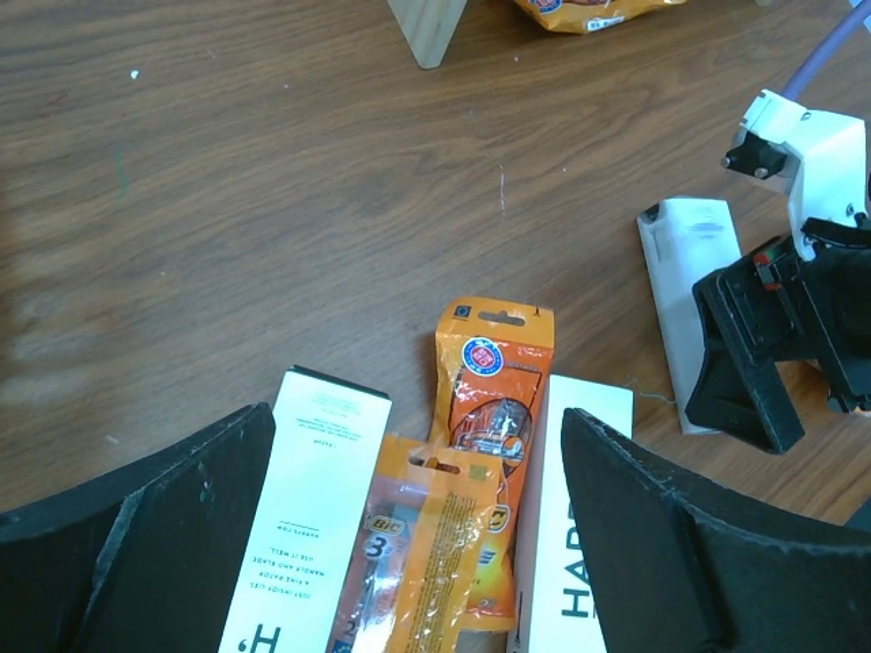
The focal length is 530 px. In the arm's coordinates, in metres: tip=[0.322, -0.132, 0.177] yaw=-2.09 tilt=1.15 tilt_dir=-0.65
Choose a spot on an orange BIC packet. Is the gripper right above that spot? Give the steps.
Orange BIC packet: pixel (430, 502)
Spot straight below the gripper: (356, 450)
Offset right in the picture ≈ 0.041 m
Offset up in the picture ≈ -0.026 m
Picture right, in the arm's axes = (cos(yaw), sin(yaw)) = (cos(-2.09), sin(-2.09)) = (-0.496, -0.868)
Picture up, in the arm's axes = (-sin(yaw), cos(yaw)) = (0.868, -0.496)
Move = offset right × picture right + offset up × picture up = 0.041 × (-0.496, -0.868) + (-0.026) × (0.868, -0.496) = (-0.043, -0.023) m
Target = tip + move = (0.322, -0.132) + (-0.043, -0.023) = (0.279, -0.155) m
Distance to move = √((-0.043)² + (-0.023)²) = 0.049 m
Lined up (within 0.02 m)? 0.049 ≥ 0.02, so no
